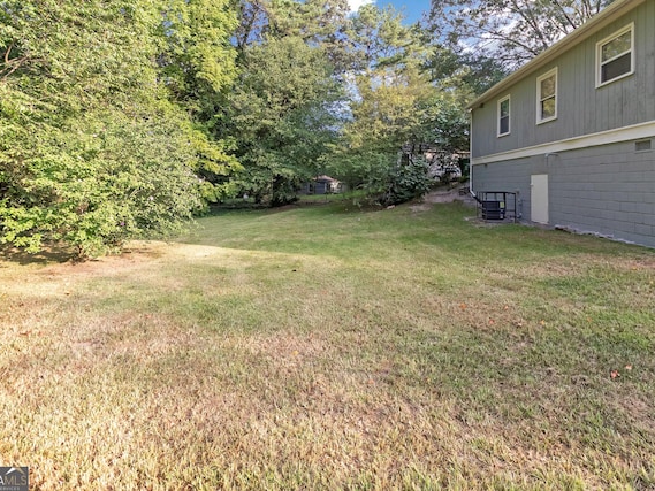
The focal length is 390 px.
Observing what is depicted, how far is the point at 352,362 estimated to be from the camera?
2.86 m

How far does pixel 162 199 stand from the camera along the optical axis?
295 inches

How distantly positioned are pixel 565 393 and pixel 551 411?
0.24 m

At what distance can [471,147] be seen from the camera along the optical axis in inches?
594

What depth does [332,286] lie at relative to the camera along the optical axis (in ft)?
16.4

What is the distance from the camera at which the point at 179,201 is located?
752 cm

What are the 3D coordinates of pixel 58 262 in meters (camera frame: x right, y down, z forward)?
(-4.71, 0.30, 6.83)

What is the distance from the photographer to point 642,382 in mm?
2478

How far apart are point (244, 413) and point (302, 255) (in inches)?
202

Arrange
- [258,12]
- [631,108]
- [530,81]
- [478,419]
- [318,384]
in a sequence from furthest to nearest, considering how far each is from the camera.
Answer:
1. [258,12]
2. [530,81]
3. [631,108]
4. [318,384]
5. [478,419]

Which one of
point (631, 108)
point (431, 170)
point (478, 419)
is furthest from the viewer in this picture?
point (431, 170)

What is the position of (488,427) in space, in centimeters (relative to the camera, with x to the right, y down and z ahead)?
(85, 96, 208)

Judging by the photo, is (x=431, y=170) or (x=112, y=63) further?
(x=431, y=170)

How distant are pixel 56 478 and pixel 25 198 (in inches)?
233

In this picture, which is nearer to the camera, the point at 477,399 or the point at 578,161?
the point at 477,399

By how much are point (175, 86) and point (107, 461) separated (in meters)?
17.9

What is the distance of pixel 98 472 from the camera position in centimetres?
178

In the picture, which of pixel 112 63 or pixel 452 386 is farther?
pixel 112 63

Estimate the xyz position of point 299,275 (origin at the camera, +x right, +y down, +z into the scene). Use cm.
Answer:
(-40, 44, 570)

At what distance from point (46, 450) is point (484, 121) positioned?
1469 cm

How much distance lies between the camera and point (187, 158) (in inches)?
348

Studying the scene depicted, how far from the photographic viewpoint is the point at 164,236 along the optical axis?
790 centimetres

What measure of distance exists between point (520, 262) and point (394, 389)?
4395 mm
